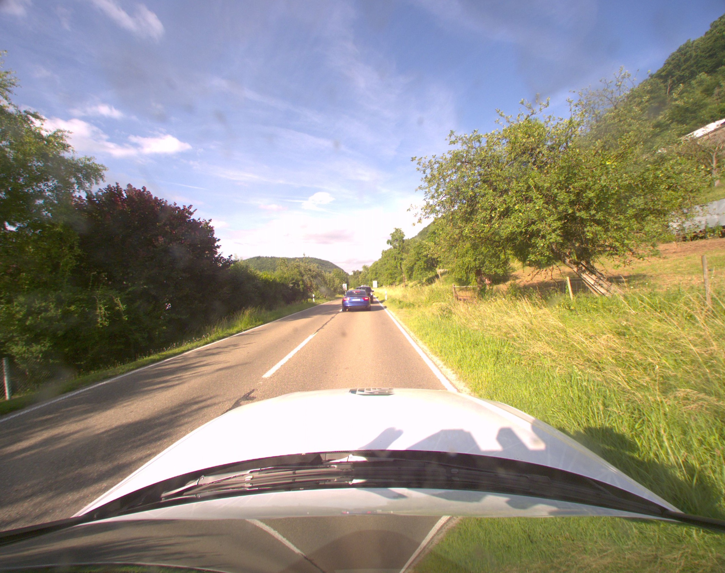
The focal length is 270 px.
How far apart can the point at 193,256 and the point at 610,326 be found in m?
14.8

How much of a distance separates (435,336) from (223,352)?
18.0 feet

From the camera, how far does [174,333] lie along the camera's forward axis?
44.8 ft

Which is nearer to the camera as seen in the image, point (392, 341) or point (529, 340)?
point (529, 340)

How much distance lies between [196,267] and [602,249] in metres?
15.1

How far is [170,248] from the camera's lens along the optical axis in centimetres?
1203

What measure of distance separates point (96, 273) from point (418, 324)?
39.3 feet

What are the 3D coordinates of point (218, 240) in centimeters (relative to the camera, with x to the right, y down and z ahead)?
(-755, -223, 1376)

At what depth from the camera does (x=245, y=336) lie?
30.4ft

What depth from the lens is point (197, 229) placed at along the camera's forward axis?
44.8ft

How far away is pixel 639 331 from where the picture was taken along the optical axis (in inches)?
147

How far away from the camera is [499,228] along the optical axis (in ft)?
21.7

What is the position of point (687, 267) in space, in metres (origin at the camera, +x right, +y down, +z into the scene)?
(14.84, -0.77, 12.56)

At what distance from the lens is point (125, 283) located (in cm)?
1119

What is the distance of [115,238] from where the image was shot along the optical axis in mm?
10944

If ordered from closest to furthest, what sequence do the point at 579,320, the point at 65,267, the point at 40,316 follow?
the point at 579,320
the point at 40,316
the point at 65,267

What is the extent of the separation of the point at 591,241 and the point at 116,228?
1681 centimetres

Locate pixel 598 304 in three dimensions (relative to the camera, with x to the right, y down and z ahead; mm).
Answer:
(5805, 478, 6812)

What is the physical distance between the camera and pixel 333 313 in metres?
16.0

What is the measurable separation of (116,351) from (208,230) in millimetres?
6909

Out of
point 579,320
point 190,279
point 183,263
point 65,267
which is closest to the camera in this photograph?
point 579,320

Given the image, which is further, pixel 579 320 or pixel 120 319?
pixel 120 319

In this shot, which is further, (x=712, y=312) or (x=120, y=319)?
(x=120, y=319)
